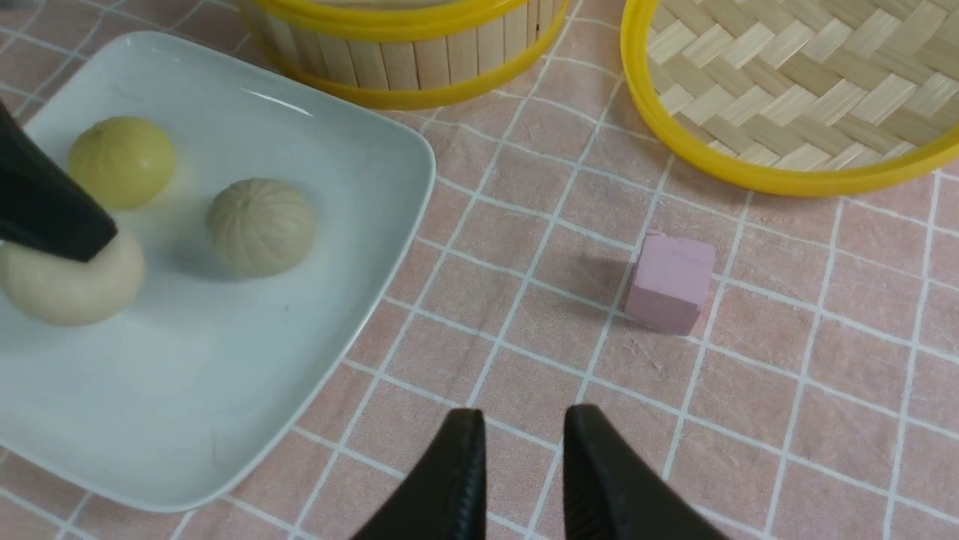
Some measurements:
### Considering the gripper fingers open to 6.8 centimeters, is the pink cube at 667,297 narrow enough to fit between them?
yes

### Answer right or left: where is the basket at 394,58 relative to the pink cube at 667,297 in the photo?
left

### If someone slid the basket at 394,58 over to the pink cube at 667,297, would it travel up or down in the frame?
down

